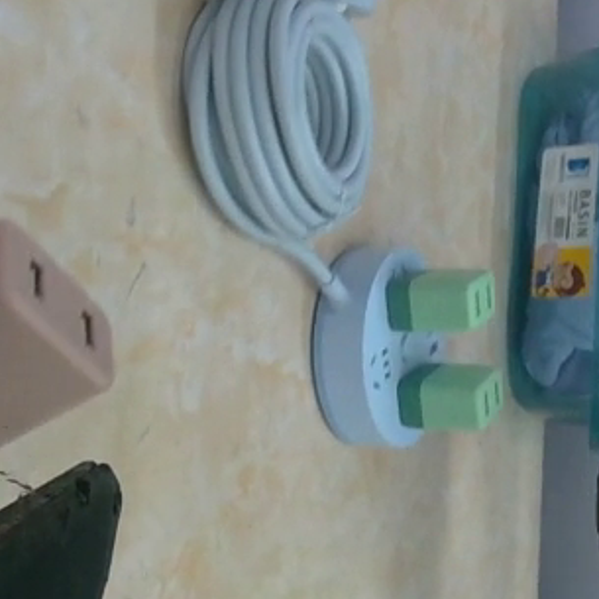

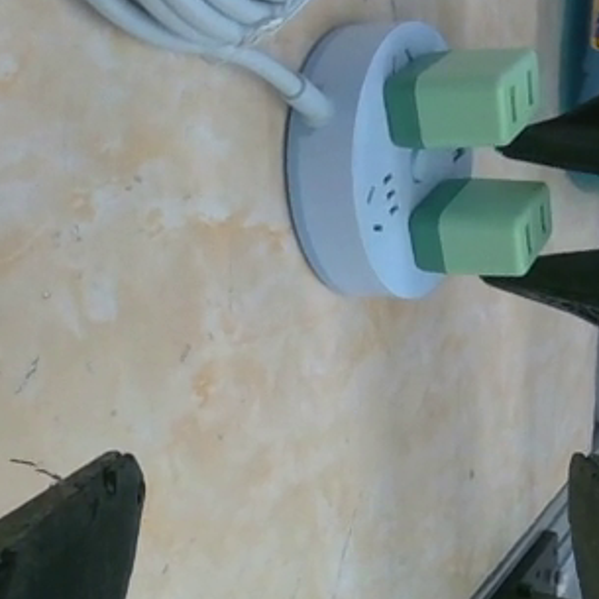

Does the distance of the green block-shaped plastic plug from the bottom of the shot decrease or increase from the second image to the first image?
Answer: decrease
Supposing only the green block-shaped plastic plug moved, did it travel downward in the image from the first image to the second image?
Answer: no
